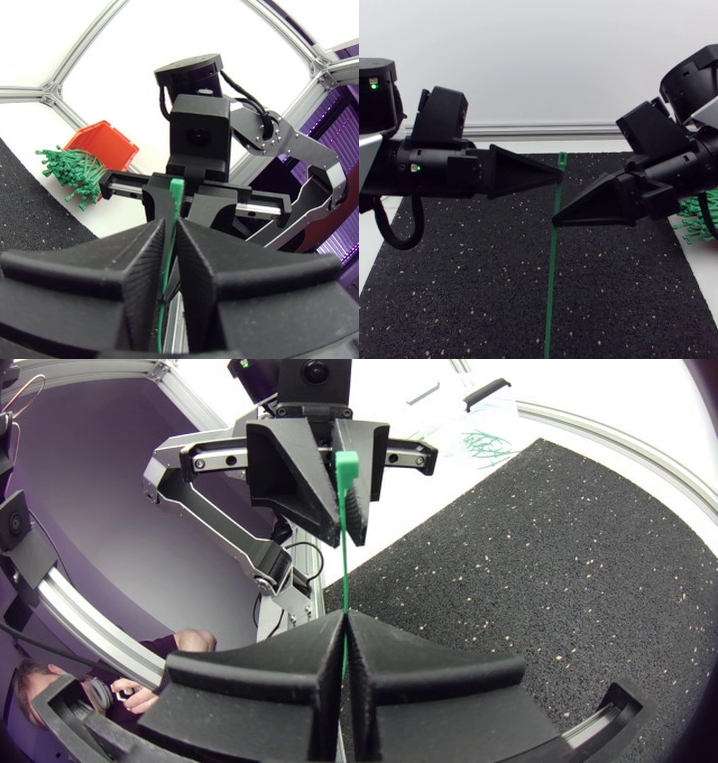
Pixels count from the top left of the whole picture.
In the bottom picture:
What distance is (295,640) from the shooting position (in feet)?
0.209

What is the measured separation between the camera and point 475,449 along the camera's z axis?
53.5 cm

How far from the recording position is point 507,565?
30.5 centimetres

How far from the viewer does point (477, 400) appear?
1.083 feet

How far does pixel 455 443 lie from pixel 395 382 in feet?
0.883

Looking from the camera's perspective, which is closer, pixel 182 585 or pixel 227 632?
pixel 182 585

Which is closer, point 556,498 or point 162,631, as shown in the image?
point 556,498

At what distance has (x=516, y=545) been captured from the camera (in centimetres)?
31.1

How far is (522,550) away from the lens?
30.0 cm

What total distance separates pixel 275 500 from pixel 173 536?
163.2 cm

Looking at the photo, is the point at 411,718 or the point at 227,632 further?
the point at 227,632

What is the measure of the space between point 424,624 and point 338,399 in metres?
0.299

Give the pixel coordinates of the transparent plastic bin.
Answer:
(500,412)

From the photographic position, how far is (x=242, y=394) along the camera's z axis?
60.9cm

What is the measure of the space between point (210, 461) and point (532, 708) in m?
0.168

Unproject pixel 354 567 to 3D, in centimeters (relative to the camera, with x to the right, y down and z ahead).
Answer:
(1.1, 4.0, 54.1)

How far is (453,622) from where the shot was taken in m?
0.308

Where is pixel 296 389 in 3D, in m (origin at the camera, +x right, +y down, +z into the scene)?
(-0.032, -0.099, 0.134)
